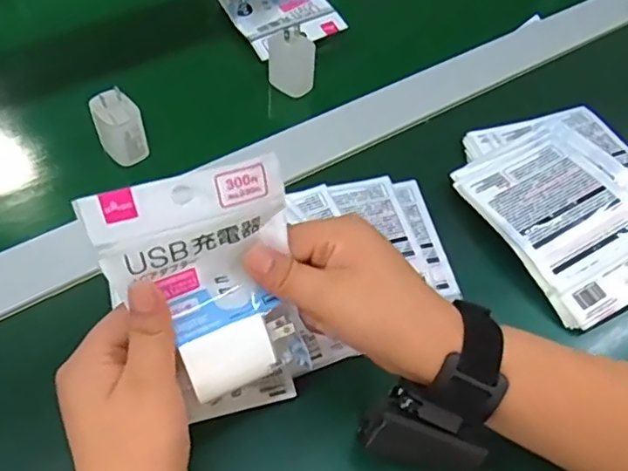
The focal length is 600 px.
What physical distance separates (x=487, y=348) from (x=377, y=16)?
130.5 centimetres

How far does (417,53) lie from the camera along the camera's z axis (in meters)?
1.487

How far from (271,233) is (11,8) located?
53.3 cm

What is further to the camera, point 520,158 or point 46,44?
point 46,44

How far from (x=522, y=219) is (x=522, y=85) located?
230 millimetres

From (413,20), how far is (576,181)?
107.5 centimetres

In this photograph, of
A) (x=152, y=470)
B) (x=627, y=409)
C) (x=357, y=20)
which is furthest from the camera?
(x=357, y=20)

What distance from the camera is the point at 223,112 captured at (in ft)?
2.393

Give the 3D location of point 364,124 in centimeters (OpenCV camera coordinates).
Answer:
(7.2, -16.0, 85.8)

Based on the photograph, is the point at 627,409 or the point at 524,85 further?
the point at 524,85

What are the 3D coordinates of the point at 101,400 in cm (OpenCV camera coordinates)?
(-10.2, 7.9, 28.6)

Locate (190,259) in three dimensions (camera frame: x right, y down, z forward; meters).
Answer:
(-0.062, 0.012, 0.301)

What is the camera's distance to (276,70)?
1.810 ft

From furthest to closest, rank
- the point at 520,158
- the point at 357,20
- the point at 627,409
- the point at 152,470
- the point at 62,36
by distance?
the point at 357,20 → the point at 62,36 → the point at 520,158 → the point at 627,409 → the point at 152,470

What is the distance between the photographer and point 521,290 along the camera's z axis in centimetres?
43.4

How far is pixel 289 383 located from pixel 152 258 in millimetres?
133

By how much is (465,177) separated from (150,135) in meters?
0.424

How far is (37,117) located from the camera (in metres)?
0.729

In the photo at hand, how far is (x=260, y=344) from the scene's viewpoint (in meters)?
0.318

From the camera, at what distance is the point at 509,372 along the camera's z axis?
323mm

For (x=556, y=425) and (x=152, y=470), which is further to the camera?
(x=556, y=425)

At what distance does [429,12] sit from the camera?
138.9cm

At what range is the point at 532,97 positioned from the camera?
0.611 m
